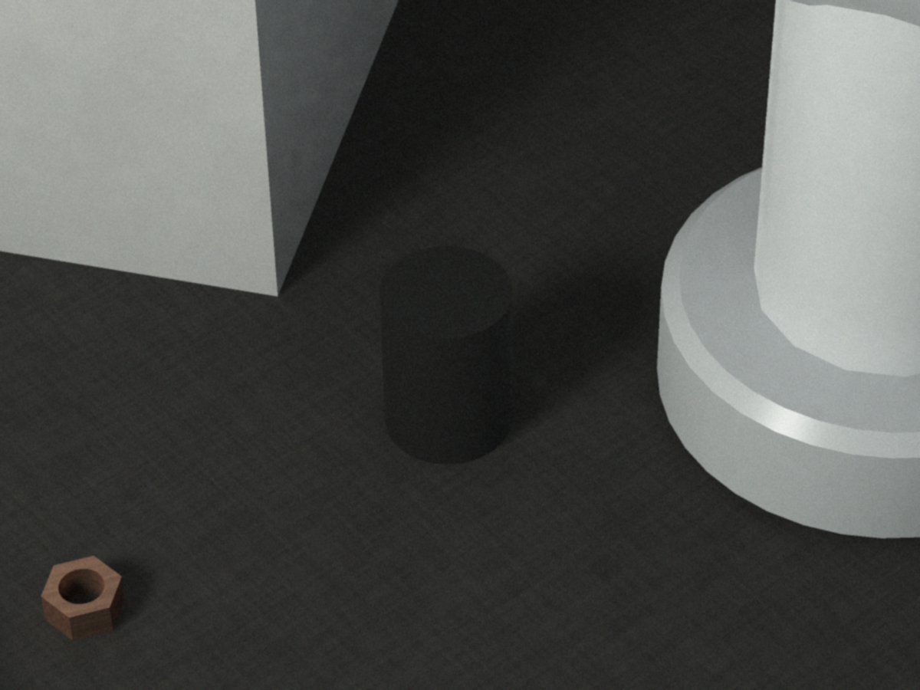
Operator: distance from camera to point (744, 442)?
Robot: about 68 centimeters
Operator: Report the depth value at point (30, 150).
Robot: about 73 centimeters
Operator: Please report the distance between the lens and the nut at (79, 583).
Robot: about 68 centimeters
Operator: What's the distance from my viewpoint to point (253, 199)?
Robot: about 72 centimeters
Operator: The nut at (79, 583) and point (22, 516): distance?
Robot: about 3 centimeters
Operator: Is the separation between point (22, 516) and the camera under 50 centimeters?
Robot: no
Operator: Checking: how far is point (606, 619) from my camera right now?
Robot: about 67 centimeters
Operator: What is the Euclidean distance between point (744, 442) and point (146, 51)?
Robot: about 17 centimeters
